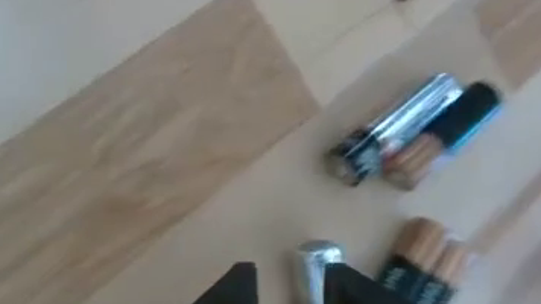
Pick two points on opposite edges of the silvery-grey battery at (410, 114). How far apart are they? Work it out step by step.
Physical size: about 5.1 cm
Edges: (335, 177), (454, 78)
Apparent size = sqrt((454 - 335)^2 + (177 - 78)^2) = 155 px
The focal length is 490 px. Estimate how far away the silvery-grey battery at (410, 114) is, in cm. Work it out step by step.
Distance = focal length * physical size / apparent size = 490 * 5.1 / 155 = 16.1 cm
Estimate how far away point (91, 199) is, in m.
0.14
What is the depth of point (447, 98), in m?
0.16
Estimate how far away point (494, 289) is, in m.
0.20
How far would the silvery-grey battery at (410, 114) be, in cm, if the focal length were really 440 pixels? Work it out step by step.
Distance = focal length * physical size / apparent size = 440 * 5.1 / 155 = 14.5 cm
